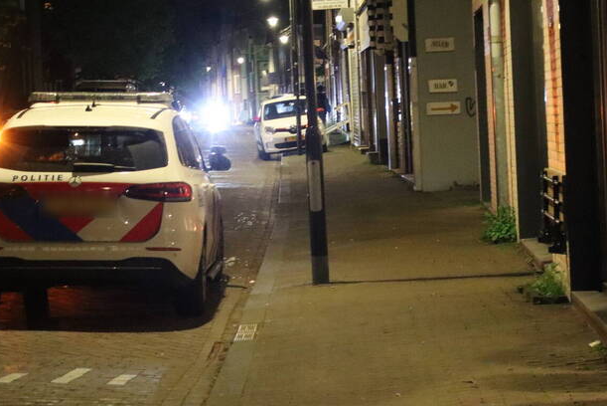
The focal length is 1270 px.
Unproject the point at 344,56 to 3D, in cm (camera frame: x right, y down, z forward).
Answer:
(153, -549, 4739)

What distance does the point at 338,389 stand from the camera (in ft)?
26.1

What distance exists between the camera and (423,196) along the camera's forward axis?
21.7 meters

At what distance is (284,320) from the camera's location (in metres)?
10.7

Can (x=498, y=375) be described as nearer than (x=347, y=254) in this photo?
Yes

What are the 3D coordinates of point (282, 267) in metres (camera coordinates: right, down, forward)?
(-0.24, 0.73, 14.46)

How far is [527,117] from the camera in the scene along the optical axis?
13552 mm

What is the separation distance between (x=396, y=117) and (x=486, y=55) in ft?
37.7

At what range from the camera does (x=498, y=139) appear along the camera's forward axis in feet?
52.7

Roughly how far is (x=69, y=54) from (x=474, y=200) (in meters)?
54.1

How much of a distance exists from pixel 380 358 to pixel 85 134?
10.7 feet

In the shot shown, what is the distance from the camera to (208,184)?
11.6 metres

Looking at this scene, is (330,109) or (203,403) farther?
(330,109)

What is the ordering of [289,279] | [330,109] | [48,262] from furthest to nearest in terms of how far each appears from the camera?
1. [330,109]
2. [289,279]
3. [48,262]

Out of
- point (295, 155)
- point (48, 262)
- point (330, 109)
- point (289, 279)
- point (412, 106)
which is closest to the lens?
point (48, 262)

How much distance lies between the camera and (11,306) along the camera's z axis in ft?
38.0

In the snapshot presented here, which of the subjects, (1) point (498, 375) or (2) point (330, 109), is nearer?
(1) point (498, 375)

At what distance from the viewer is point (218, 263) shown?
12423 mm

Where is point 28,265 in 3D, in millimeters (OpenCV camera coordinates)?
(-2189, 493, 10170)

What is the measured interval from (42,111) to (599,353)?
205 inches

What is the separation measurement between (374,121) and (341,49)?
12.3m

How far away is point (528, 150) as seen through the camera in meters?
13.8

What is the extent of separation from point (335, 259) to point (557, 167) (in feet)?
14.0
